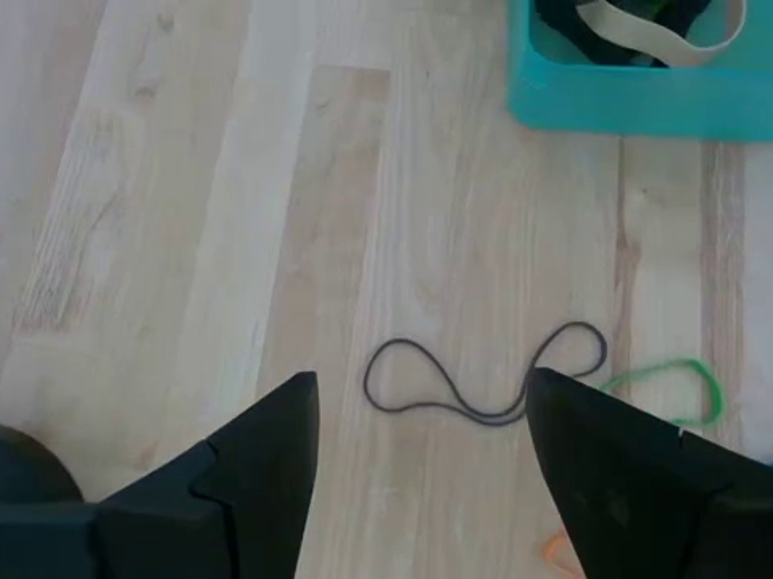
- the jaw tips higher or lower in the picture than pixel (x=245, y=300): Lower.
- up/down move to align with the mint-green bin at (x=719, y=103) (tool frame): Up: 5.7 cm.
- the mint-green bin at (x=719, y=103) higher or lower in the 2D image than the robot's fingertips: Higher.
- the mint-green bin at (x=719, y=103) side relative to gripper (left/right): Right.
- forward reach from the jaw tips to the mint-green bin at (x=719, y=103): 18.4 cm.
